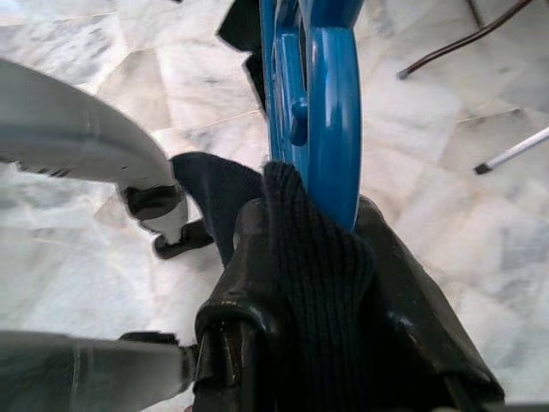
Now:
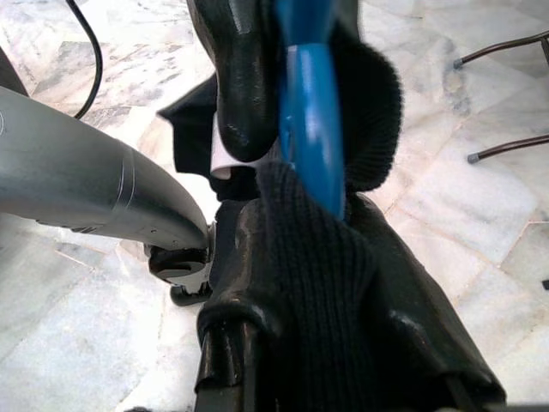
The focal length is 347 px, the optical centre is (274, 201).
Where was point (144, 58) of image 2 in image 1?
[69, 34]
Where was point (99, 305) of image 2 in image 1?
[89, 276]
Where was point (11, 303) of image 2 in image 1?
[1, 295]
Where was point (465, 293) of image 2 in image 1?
[413, 193]
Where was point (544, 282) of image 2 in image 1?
[476, 169]
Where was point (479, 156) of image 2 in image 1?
[408, 72]
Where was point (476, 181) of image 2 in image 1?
[408, 95]
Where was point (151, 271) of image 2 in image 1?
[132, 212]
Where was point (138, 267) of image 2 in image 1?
[117, 235]
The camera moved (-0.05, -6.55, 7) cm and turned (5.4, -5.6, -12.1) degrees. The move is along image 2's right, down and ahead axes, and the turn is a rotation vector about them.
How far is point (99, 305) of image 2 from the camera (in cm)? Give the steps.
Match in image 1: (89, 276)
Lens distortion: small
With the camera's turn undone = (89, 276) rotated by (-5.4, 5.6, 12.1) degrees = (113, 270)
Disparity in y = 270 - 305 = -35 px
Pixels from centre = 270 - 201 = 69 px
Depth = (focal length × move down - pixels from centre × move ahead) / disparity = (347 × (-6.55) - 69 × 7) / (-35) = (-2272.85 - 483) / (-35) = -2755.85 / (-35) = 78.7 cm
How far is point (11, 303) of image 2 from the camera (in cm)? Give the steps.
Match in image 1: (1, 295)
Lens distortion: small
With the camera's turn undone = (1, 295) rotated by (-5.4, 5.6, 12.1) degrees = (31, 269)
Disparity in y = 269 - 303 = -34 px
Pixels from centre = 269 - 201 = 68 px
Depth = (focal length × move down - pixels from centre × move ahead) / disparity = (347 × (-6.55) - 68 × 7) / (-34) = (-2272.85 - 476) / (-34) = -2748.85 / (-34) = 80.8 cm
